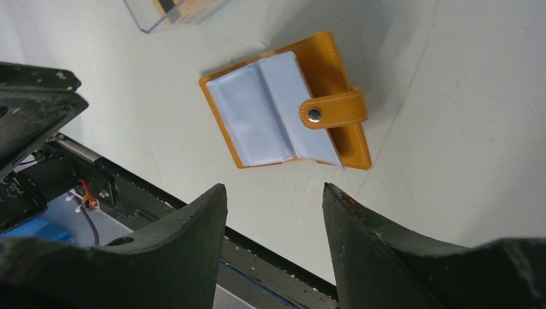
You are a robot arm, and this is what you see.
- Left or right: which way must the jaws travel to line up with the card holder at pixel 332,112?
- Right.
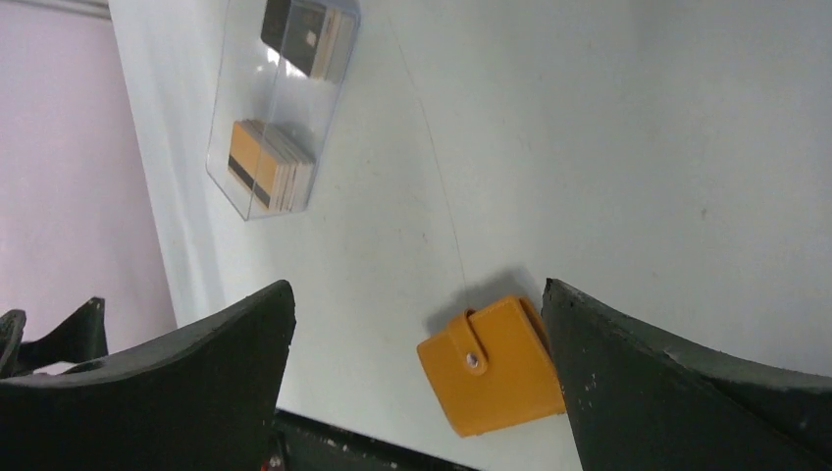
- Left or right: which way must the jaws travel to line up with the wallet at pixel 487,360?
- Right.
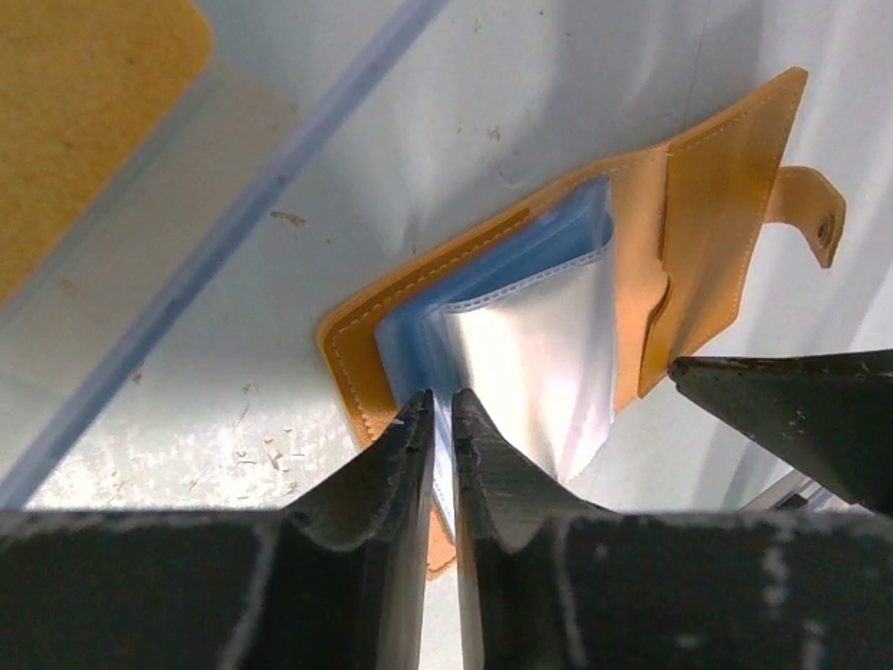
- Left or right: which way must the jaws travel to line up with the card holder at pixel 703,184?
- Right.
